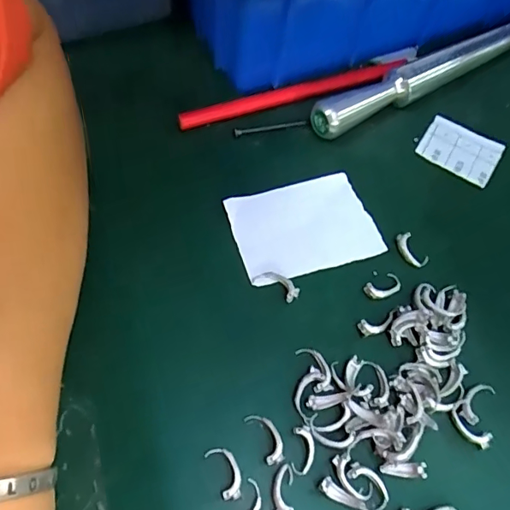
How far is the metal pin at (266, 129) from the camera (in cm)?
30.0
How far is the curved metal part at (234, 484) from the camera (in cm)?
21.3
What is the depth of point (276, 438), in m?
0.22
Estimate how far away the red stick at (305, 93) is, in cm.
30.8
